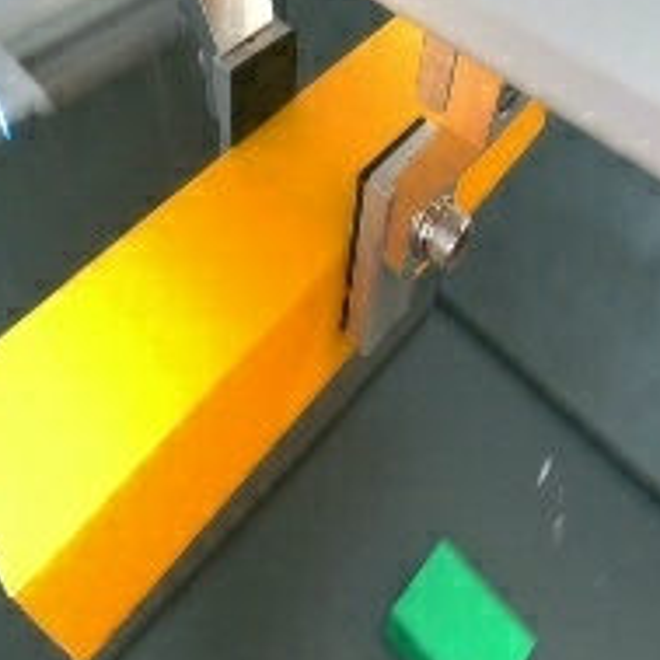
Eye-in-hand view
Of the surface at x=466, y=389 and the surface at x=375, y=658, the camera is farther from the surface at x=466, y=389.
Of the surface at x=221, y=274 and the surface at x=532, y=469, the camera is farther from the surface at x=532, y=469.
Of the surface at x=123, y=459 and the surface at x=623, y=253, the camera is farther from the surface at x=623, y=253.
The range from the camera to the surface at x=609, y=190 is 38.2 cm.
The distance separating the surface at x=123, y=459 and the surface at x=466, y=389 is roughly 33.2 cm.
